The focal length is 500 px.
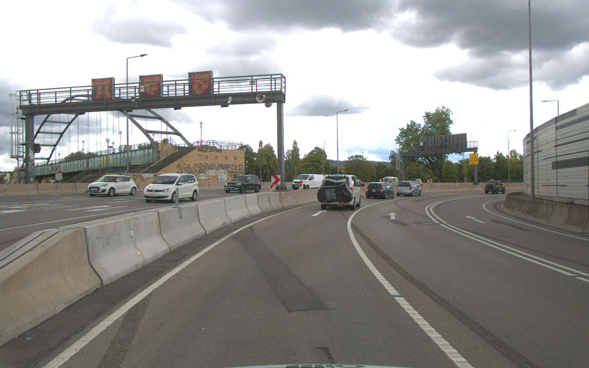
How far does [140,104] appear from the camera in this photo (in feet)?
104

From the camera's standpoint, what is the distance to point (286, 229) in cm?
1601

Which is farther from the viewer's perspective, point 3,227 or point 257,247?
point 3,227

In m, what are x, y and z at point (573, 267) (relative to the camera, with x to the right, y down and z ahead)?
(5.38, 1.61, 9.73)

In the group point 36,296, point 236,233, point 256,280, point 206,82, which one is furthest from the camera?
point 206,82

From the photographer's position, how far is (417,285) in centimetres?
757

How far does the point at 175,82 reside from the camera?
31095 mm

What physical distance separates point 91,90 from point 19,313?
103 ft

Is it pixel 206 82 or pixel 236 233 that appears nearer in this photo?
pixel 236 233

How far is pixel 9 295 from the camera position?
196 inches

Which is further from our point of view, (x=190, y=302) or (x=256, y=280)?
(x=256, y=280)

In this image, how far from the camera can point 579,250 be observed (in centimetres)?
1244

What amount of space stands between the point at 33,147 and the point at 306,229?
25.7 metres

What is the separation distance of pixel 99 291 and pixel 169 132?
67738 mm

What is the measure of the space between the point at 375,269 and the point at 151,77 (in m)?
27.4

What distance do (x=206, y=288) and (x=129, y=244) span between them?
2.24 metres

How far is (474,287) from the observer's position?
7615 millimetres

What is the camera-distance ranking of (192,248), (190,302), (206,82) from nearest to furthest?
(190,302), (192,248), (206,82)

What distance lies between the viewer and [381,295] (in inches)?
272

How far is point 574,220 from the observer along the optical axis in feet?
64.7

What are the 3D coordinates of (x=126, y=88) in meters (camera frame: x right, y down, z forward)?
(-11.48, -5.88, 32.90)

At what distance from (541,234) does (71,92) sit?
2926 cm

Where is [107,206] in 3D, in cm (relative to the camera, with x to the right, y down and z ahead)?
(-989, 126, 2559)
